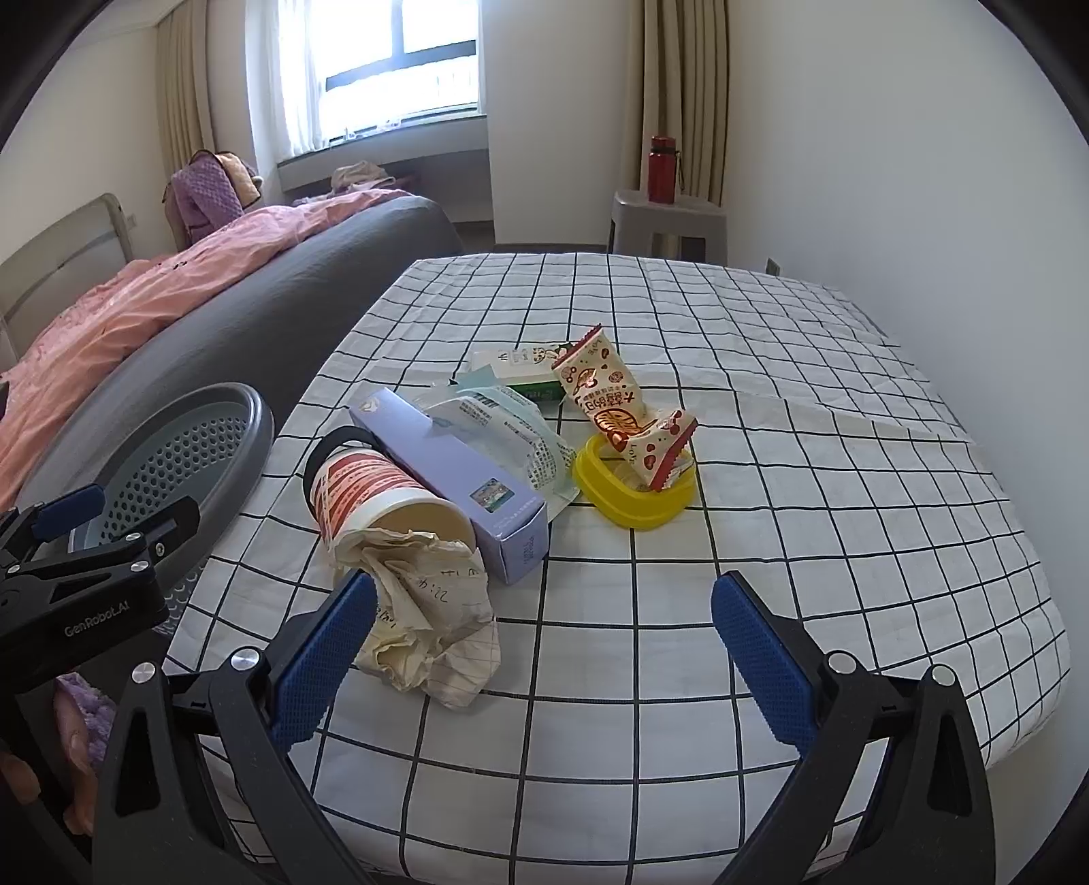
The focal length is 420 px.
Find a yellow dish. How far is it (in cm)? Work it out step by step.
Location: (629, 508)
Edges: (573, 466), (685, 507)
Size in pixels = √((685 - 573)² + (507 - 466)²) = 119 px
True size ≈ 7.1 cm
Distance from the camera = focal length · true size / size in pixels = 420 · 7.1 / 119 = 25.1 cm
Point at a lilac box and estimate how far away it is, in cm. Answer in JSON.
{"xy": [508, 515], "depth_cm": 18.9}
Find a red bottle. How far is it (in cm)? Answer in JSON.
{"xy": [663, 148], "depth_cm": 80.8}
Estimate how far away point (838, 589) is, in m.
0.191
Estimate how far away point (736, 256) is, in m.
1.355
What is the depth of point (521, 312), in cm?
44.2
